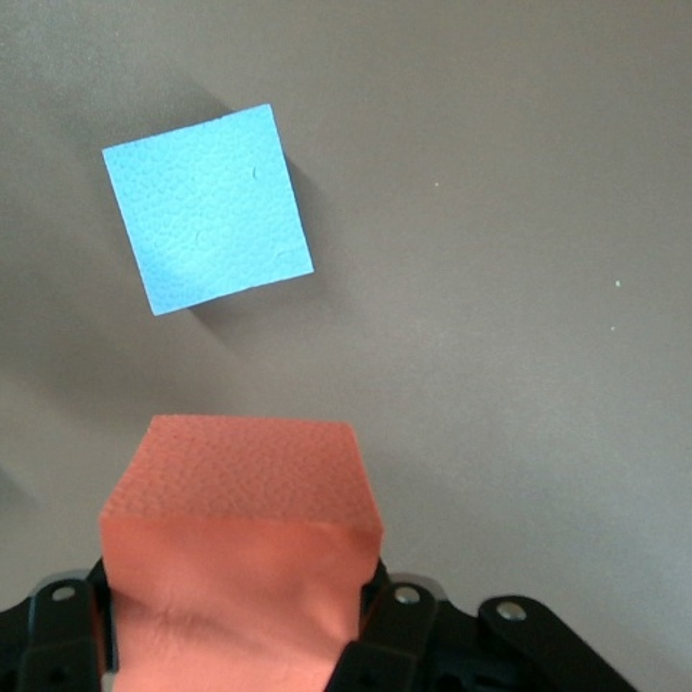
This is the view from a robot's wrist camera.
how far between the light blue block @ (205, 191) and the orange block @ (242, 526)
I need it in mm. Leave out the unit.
120
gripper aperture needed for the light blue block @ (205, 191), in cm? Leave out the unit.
5.8
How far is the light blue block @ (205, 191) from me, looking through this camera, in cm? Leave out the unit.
19.1
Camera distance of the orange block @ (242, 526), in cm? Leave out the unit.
11.4
